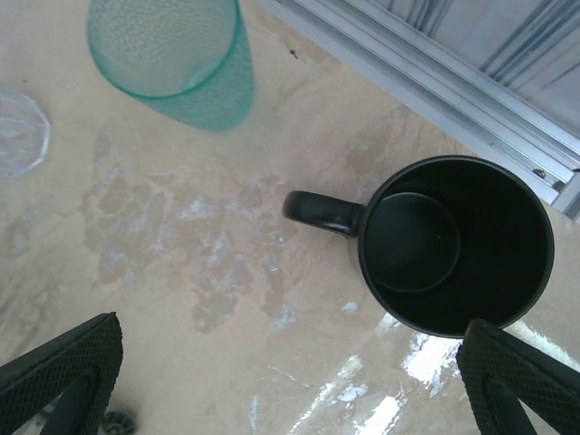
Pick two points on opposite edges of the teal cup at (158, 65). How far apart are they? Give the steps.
True span ≈ 7.8 cm
Endpoints: (97, 65), (251, 65)
Span in the image = 251 − 97 = 154 px
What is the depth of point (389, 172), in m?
0.253
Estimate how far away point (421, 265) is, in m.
0.245
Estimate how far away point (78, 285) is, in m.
0.272
